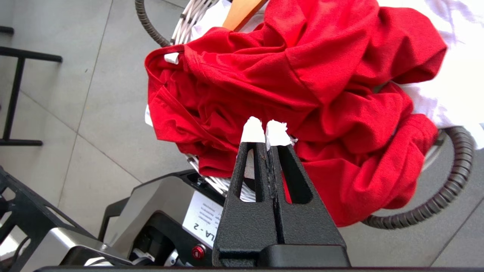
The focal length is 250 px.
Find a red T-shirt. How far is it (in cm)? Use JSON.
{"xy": [302, 83], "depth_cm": 19.8}
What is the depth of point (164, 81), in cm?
30.3
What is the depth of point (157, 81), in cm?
30.4
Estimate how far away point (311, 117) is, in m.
0.231
